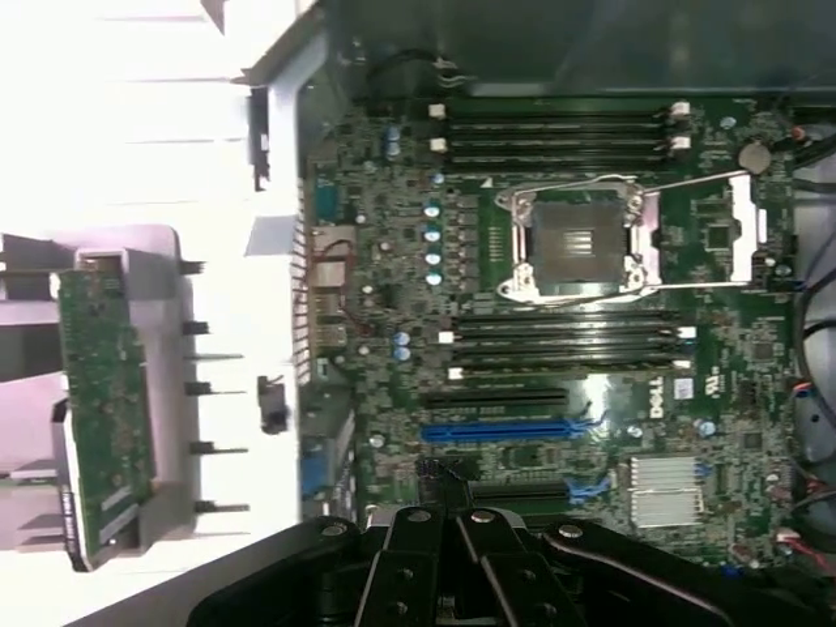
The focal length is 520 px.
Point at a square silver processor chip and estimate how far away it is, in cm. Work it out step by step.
Pixel: (579, 238)
Opposite edges: (533, 244), (626, 244)
Span in the image = 626 - 533 = 93 px
Real span ≈ 5.9 cm
Distance from the camera = focal length * real span / span in the image = 520 * 5.9 / 93 = 33.0 cm
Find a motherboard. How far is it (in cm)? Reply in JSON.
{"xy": [544, 297], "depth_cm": 32.1}
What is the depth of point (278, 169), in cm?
18.3
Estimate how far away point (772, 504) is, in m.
0.33
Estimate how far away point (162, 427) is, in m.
0.33
